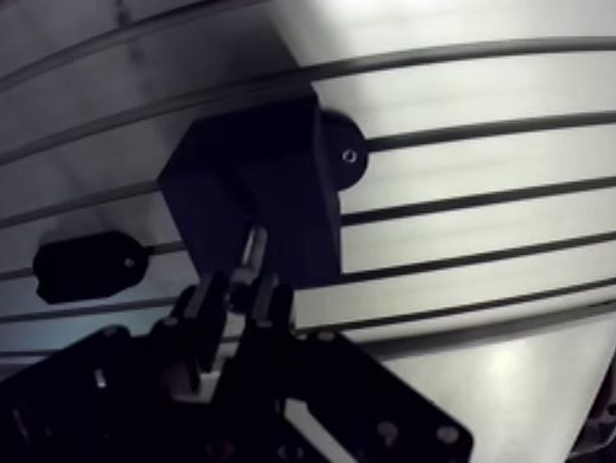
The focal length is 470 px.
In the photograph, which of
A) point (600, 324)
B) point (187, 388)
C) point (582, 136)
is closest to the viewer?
point (187, 388)

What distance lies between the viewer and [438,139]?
271 millimetres

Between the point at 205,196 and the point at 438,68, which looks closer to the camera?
the point at 205,196

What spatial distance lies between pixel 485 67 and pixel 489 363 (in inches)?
9.91

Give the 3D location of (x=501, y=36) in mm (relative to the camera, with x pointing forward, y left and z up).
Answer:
(227, -105, 108)

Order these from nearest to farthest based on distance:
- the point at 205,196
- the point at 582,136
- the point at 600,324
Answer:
the point at 205,196, the point at 582,136, the point at 600,324

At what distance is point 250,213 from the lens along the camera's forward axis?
22.0 cm

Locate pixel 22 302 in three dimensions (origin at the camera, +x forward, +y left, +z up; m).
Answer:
(0.368, 0.259, -0.062)

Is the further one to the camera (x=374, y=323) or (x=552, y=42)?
(x=374, y=323)

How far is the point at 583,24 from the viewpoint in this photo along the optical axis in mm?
216

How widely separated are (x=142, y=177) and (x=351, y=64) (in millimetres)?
148

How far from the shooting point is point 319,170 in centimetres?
21.0

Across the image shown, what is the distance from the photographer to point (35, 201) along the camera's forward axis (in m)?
0.30

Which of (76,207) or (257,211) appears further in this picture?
(76,207)

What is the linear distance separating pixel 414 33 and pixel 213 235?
5.84 inches

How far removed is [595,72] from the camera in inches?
9.16

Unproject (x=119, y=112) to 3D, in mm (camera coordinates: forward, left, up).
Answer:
(269, 117, 74)

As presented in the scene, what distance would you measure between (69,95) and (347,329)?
0.27 m

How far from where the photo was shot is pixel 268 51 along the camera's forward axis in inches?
9.47

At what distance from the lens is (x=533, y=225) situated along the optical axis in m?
0.30

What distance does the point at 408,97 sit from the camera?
25.4cm

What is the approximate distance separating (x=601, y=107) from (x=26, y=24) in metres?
0.36

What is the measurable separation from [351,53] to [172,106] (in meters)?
0.11
